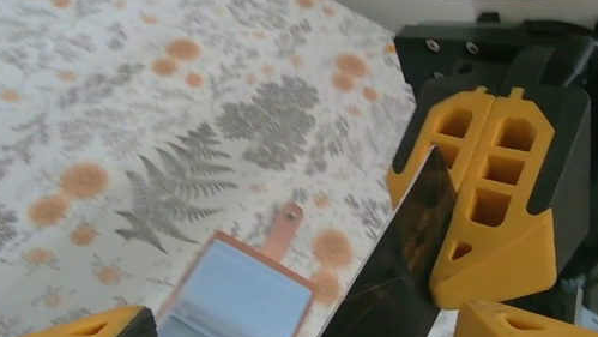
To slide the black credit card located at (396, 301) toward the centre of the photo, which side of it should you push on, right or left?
right
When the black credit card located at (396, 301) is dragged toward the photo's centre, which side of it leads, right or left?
left
